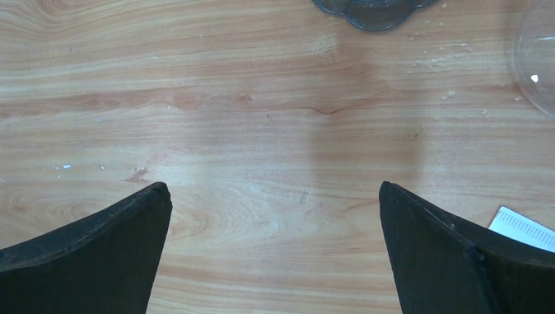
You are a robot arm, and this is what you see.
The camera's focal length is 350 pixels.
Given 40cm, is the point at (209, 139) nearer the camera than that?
yes

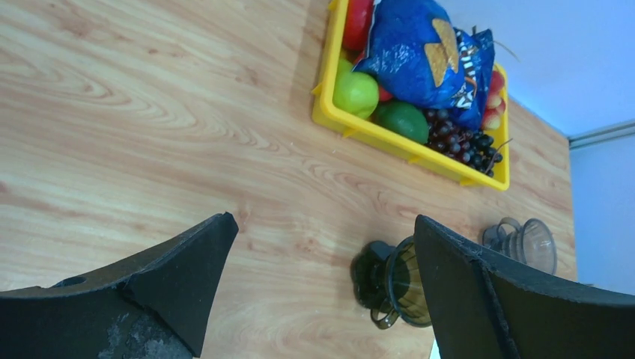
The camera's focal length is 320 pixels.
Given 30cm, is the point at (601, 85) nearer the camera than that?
no

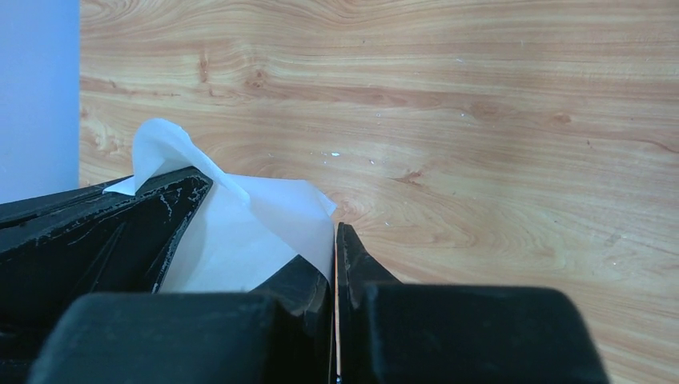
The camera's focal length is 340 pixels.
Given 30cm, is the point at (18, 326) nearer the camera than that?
yes

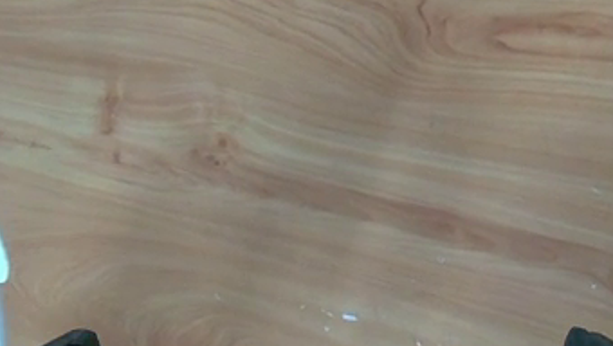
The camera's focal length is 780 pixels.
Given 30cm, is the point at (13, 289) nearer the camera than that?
no

